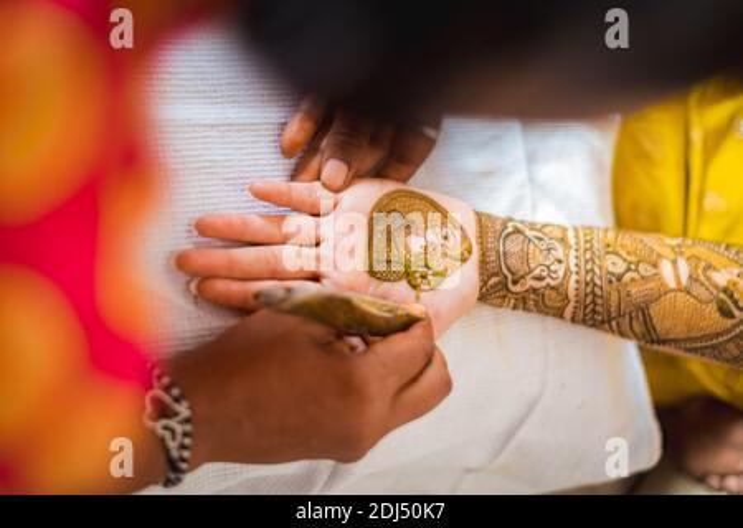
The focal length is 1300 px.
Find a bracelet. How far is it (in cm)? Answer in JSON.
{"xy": [169, 424], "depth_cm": 70.6}
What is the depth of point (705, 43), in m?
0.763
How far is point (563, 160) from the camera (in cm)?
75.7
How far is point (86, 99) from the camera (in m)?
0.690
